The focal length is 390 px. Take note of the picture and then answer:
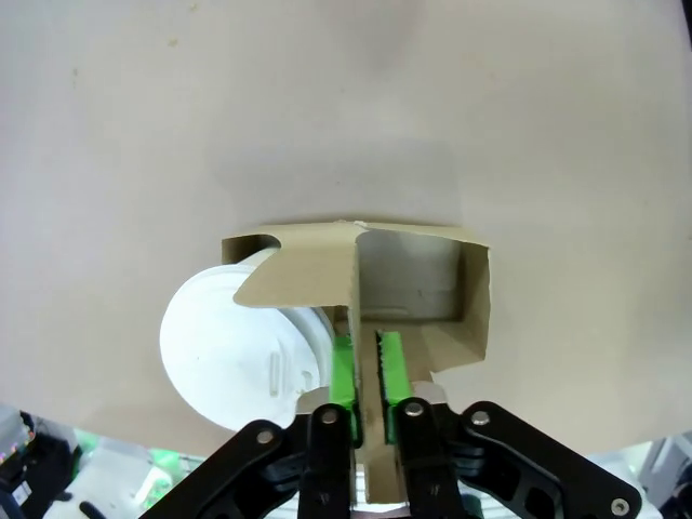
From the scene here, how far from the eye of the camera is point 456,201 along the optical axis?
0.33 meters

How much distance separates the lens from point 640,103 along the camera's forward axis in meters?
0.29

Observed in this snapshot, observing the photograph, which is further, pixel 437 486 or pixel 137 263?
pixel 137 263

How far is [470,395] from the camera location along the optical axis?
362 mm

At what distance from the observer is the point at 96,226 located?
0.35 meters

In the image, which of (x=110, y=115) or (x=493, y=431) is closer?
(x=493, y=431)

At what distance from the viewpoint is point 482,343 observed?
29.3cm

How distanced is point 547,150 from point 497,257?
10.8 centimetres

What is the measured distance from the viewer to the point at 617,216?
31.4 centimetres

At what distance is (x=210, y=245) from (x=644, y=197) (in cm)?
43.0

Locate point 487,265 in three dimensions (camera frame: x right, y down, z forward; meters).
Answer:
(0.113, 0.000, 0.300)

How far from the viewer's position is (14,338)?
397 mm

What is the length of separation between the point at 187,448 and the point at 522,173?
1.516ft

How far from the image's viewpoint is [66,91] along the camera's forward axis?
1.074ft

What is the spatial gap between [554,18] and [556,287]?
25.9 centimetres

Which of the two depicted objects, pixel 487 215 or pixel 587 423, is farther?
pixel 587 423

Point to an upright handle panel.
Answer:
[371,406]

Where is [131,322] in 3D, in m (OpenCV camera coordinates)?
(-0.229, 0.061, 0.373)
